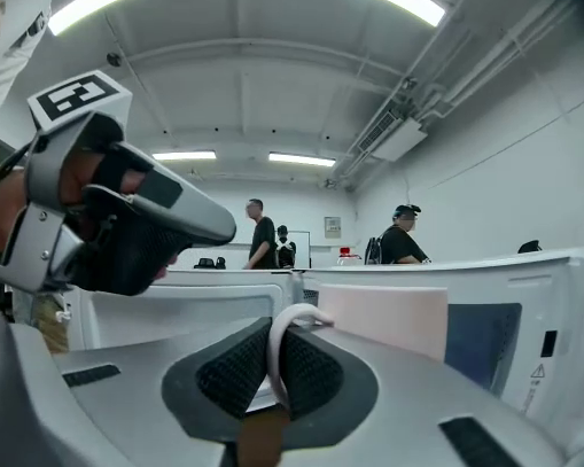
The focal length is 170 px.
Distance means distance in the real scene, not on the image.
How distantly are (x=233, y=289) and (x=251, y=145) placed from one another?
320.6 centimetres

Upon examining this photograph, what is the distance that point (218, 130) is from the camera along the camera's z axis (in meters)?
2.773

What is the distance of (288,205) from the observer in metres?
4.170

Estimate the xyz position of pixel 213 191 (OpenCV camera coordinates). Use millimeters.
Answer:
(-1880, -1043, 3913)

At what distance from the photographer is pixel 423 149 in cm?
230.8

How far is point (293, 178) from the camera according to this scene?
3.917 m

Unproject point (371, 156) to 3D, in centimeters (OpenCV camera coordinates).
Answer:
(157.1, -151.8, 314.7)

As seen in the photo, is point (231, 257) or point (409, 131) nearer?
point (409, 131)

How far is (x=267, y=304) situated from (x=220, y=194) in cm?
417.6

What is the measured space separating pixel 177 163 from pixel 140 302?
4247mm

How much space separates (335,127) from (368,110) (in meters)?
0.649

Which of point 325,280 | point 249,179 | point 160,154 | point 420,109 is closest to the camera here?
point 325,280

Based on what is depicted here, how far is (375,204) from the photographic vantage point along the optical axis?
142.67 inches

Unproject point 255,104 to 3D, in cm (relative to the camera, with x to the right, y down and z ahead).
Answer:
(-54.7, -201.9, 233.5)

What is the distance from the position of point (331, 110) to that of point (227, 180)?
2.772 metres

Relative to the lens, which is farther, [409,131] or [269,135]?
[269,135]

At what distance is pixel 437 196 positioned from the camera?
212.4 cm

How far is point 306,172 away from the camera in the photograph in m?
3.927

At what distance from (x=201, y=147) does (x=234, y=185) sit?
1.311 metres

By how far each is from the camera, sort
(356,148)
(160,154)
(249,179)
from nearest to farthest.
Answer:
(160,154)
(356,148)
(249,179)

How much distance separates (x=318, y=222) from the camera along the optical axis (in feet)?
13.910

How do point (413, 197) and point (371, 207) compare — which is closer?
point (413, 197)

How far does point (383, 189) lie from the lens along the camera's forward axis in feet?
11.021
